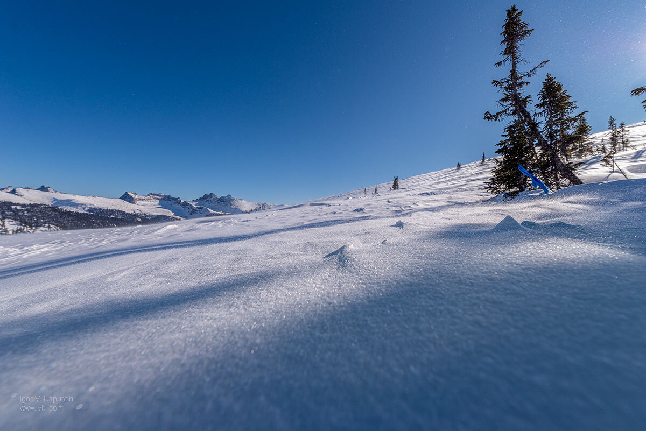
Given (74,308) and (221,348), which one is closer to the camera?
(221,348)

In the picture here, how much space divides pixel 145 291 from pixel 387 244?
2.58 metres

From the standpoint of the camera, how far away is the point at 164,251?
4.10 metres

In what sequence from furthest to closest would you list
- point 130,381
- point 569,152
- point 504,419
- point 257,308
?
point 569,152 → point 257,308 → point 130,381 → point 504,419

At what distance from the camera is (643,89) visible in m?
8.30

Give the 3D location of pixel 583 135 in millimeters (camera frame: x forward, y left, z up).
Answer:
(7332, -9290, 2844)

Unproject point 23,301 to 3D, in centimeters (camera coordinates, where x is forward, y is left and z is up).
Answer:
(217, 317, -91)

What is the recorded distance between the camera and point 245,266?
245 centimetres

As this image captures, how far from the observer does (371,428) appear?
28.6 inches

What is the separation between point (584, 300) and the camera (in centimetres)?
102

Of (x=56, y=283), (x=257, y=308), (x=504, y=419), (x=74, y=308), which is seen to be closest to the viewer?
(x=504, y=419)

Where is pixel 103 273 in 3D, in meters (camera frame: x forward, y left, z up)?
(2.90, 3.10, -0.81)

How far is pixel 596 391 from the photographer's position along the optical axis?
2.24ft

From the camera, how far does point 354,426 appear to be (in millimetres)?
736

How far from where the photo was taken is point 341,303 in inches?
53.2

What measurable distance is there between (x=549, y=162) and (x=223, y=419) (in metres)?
10.5

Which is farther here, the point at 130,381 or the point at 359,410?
the point at 130,381

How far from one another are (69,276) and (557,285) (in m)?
5.34

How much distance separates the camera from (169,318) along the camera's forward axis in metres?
1.41

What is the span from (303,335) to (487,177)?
737 inches

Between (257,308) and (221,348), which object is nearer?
(221,348)

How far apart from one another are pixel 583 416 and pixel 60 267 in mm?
6493

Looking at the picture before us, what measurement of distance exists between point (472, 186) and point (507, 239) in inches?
461
